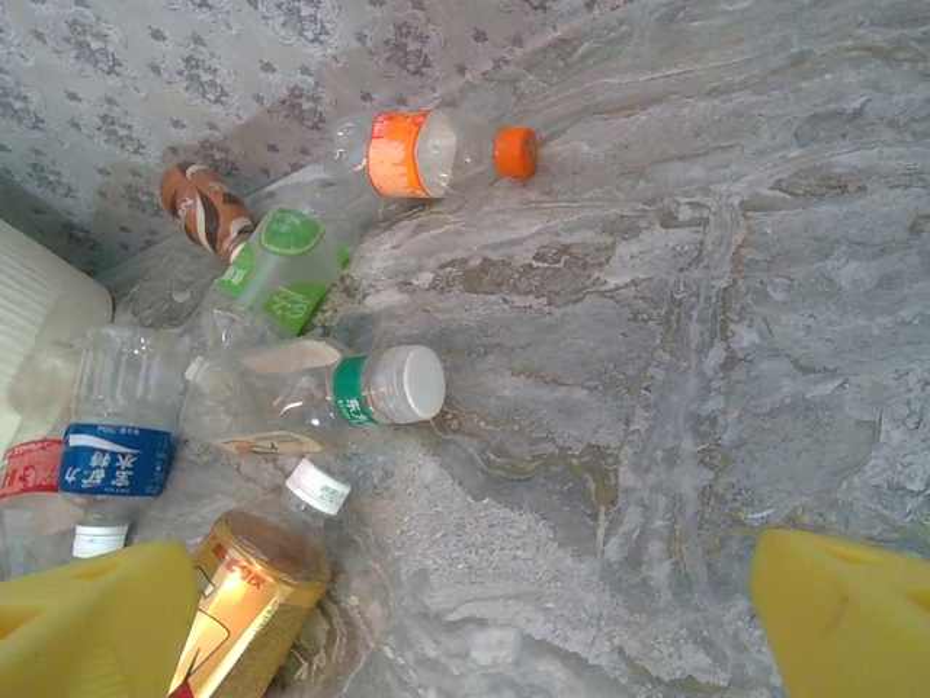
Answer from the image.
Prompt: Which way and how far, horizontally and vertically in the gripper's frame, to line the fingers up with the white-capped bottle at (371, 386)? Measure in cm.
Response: To center the white-capped bottle at (371, 386) on the tool axis, the gripper moves 4.9 centimetres left and 6.8 centimetres down.

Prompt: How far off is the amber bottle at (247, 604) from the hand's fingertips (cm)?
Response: That's about 20.7 centimetres.

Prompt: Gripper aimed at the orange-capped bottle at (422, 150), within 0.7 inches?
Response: No

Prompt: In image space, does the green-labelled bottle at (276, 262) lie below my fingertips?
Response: No.

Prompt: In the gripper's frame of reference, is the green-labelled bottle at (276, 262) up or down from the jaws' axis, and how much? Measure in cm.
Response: The gripper should go 3.9 centimetres down.

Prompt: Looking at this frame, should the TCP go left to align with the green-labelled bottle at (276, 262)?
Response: Yes

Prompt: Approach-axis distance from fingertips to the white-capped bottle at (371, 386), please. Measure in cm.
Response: About 18.4 centimetres, forward only.

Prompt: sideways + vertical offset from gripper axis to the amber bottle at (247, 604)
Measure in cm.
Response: Aligning the claw with the amber bottle at (247, 604) in gripper coordinates takes 10.0 centimetres left and 14.1 centimetres down.

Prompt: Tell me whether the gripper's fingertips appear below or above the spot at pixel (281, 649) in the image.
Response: The gripper's fingertips appear above the spot at pixel (281, 649) in the image.

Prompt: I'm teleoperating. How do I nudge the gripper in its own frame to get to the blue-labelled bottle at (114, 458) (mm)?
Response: Move the gripper 238 millimetres left, 156 millimetres down and 243 millimetres forward.

